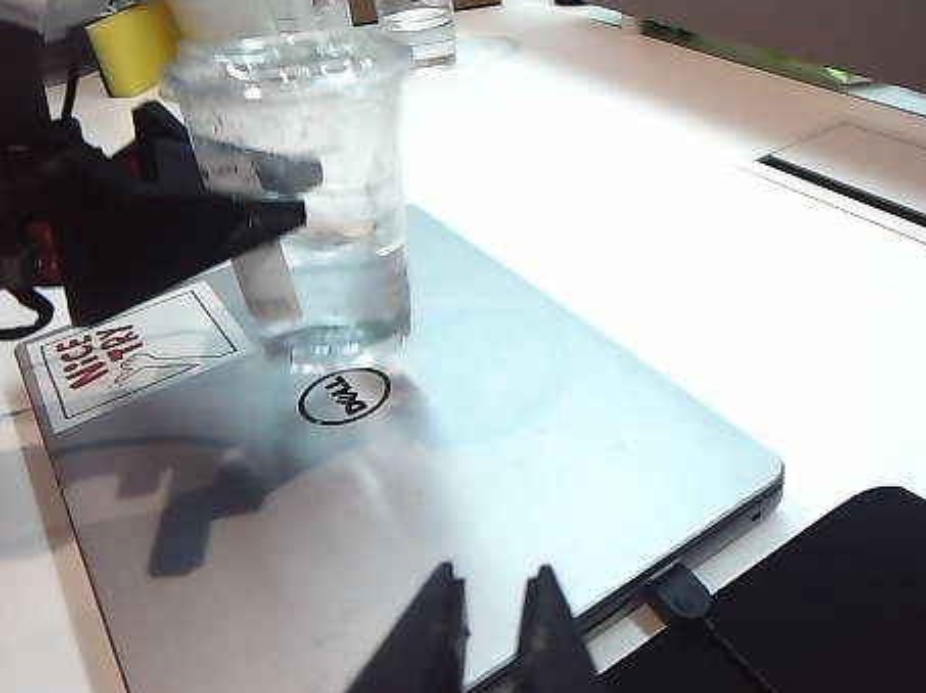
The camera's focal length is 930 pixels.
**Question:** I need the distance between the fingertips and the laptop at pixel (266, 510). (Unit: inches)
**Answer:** 11.6 in

